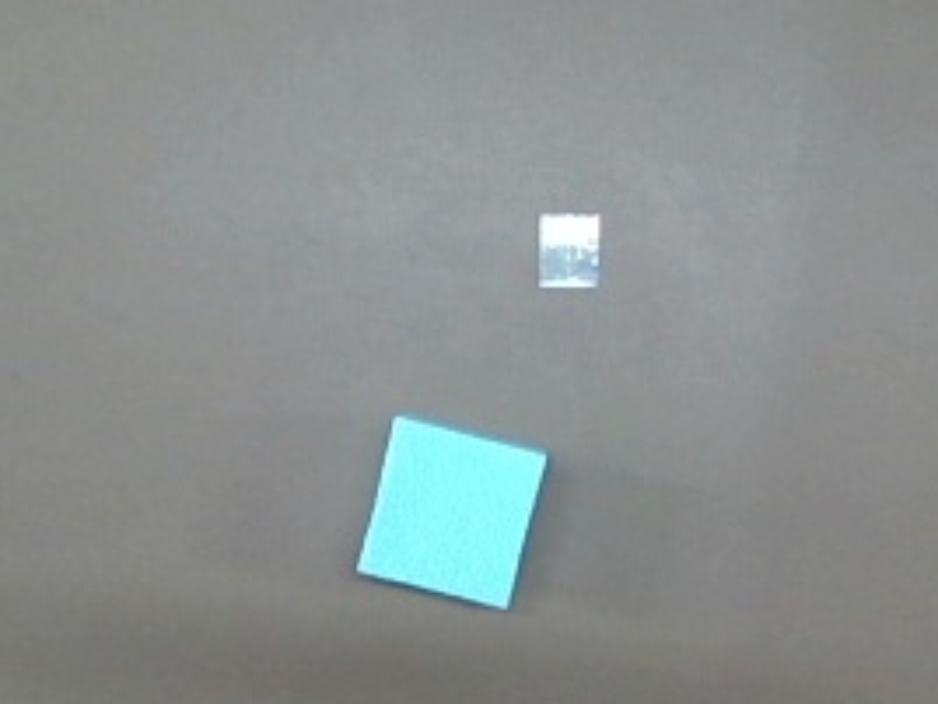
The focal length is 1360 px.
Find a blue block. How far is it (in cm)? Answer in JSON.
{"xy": [453, 506], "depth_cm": 51.3}
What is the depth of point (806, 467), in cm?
56.5
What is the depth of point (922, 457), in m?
0.56
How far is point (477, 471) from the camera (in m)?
0.51
